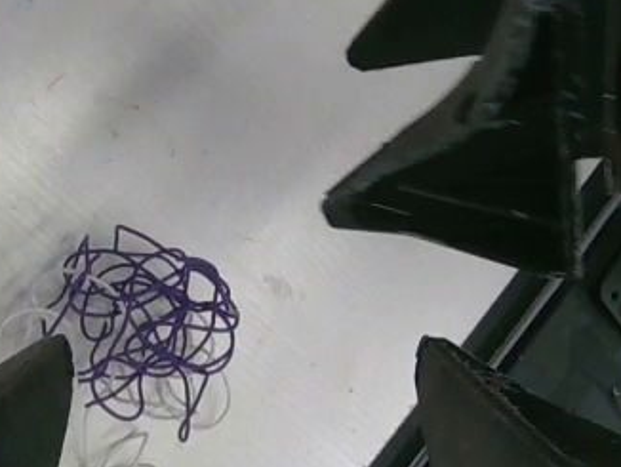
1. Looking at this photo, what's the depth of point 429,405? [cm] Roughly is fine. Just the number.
14
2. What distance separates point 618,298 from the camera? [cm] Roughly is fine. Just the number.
50
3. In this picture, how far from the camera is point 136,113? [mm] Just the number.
355
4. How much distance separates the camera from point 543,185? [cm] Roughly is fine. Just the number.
21
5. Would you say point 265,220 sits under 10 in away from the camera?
No
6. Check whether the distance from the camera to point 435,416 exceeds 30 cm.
No
